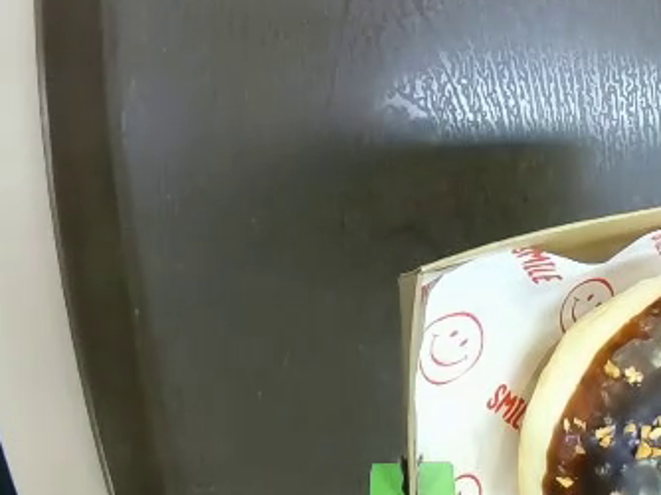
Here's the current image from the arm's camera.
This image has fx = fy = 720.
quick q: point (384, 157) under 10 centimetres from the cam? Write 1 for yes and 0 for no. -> 0
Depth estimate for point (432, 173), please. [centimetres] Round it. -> 28 centimetres
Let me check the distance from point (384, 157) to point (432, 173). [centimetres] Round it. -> 2 centimetres
